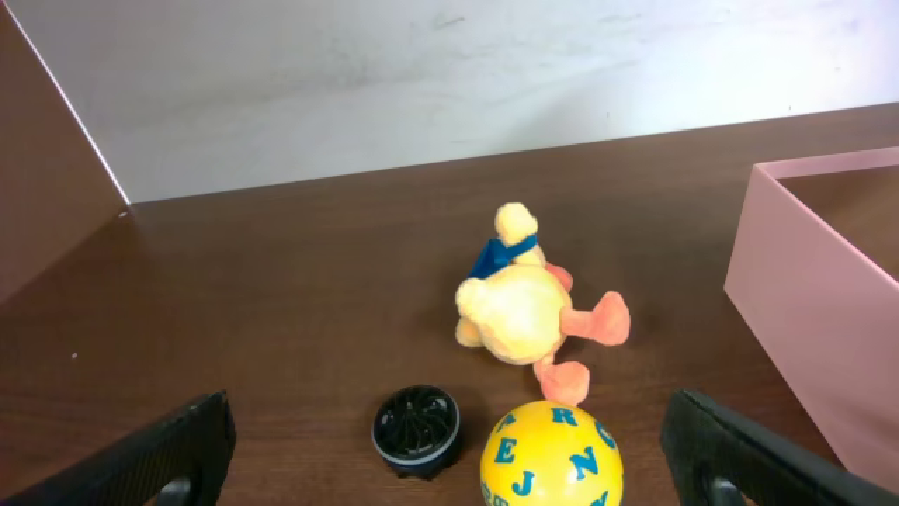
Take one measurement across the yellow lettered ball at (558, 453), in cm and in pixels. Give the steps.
Real size ≈ 6.4 cm
Opposite edges: (483, 453), (618, 453)
Size in the image = 618 − 483 = 135 px
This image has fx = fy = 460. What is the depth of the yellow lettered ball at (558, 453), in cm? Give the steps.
Distance from the camera = focal length × real size / size in the image = 460 × 6.4 / 135 = 21.8 cm
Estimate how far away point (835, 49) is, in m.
0.525
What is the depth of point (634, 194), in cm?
47.6
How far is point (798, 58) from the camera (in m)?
0.532
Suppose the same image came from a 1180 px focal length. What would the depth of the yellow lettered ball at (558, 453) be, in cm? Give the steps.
Distance from the camera = focal length × real size / size in the image = 1180 × 6.4 / 135 = 55.9 cm
